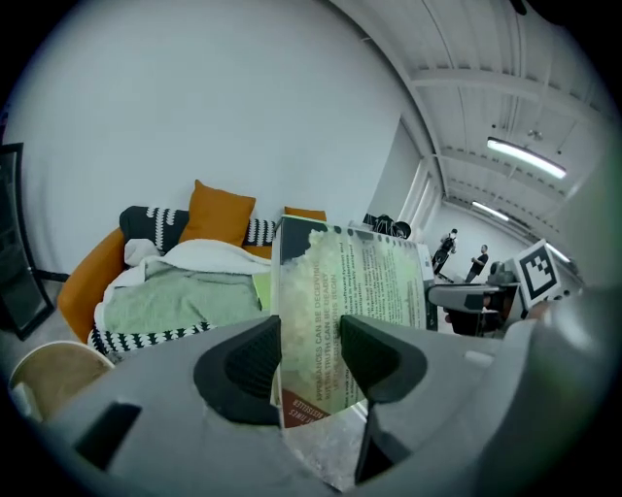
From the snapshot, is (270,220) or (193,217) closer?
(193,217)

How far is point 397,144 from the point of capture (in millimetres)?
1753

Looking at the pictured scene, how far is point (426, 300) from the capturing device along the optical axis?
0.164 m

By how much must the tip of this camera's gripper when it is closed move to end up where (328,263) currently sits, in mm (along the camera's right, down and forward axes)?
(6, -39, 7)

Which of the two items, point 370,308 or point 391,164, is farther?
point 391,164

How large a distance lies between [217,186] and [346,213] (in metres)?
1.257

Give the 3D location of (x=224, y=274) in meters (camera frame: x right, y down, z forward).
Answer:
(-0.456, 0.153, 0.705)

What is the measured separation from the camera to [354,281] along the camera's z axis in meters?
0.122

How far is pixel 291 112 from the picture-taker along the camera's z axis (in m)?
0.810

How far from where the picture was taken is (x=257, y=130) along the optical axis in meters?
0.769

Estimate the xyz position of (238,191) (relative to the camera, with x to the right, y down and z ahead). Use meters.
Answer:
(-0.485, -0.362, 0.892)

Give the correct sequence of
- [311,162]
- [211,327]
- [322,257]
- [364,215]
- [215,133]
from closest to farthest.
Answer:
[322,257]
[211,327]
[215,133]
[311,162]
[364,215]

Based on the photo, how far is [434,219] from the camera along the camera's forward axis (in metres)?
4.088

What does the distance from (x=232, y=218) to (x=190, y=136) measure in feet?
1.864

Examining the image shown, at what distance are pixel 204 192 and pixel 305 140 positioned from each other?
2.623ft

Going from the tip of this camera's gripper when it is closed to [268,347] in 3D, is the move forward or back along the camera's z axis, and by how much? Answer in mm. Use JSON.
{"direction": "back", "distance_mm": 27}

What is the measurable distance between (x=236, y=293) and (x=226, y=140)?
89.3 cm

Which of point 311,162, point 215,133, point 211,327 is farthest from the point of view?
point 311,162

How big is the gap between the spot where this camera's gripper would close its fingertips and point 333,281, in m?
0.027

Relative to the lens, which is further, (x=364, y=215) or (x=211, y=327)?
(x=364, y=215)

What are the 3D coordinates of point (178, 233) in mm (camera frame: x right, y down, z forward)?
(-793, -72, 699)

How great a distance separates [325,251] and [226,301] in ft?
2.132

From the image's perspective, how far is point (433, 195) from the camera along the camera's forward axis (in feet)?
11.541

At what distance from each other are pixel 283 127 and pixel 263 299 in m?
1.095

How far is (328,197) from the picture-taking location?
133.8cm

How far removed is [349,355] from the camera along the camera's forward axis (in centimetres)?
9.0

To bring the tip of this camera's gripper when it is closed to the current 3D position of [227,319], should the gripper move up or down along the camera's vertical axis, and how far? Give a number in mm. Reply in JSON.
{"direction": "down", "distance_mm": 253}
